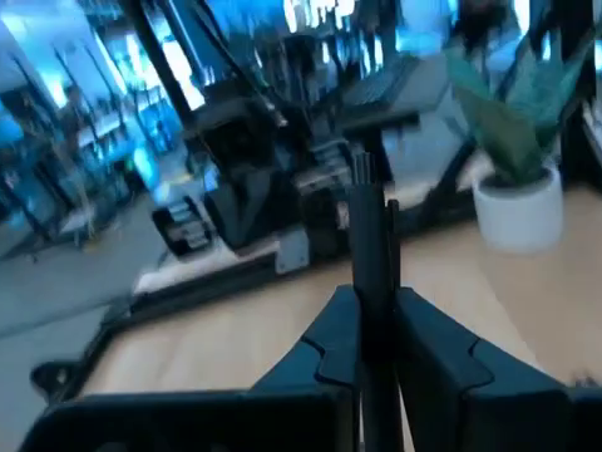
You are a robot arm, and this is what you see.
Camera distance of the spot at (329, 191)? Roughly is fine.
~0.34 m
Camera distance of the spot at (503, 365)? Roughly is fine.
~0.06 m
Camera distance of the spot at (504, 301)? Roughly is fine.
~0.40 m
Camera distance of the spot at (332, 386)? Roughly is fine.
~0.06 m
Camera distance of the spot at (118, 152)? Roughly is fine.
~4.42 m
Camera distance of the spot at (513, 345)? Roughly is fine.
~0.35 m
